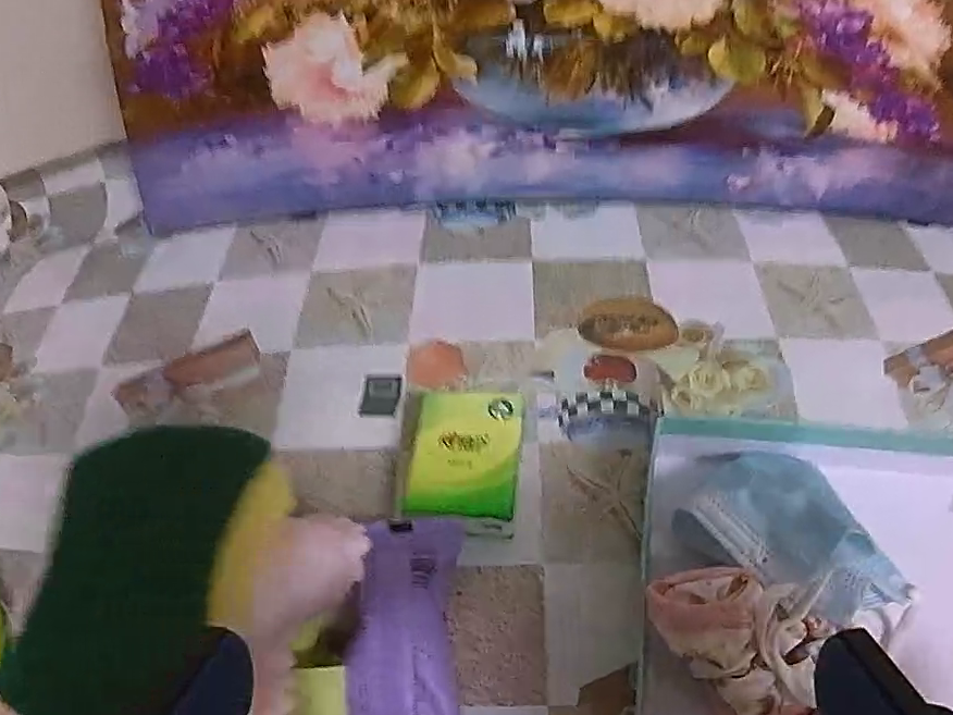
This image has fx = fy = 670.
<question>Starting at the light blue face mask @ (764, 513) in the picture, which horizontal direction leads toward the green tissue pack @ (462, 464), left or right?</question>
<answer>left</answer>
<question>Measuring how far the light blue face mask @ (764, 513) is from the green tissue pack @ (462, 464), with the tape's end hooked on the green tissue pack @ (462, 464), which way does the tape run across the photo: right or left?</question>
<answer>right</answer>
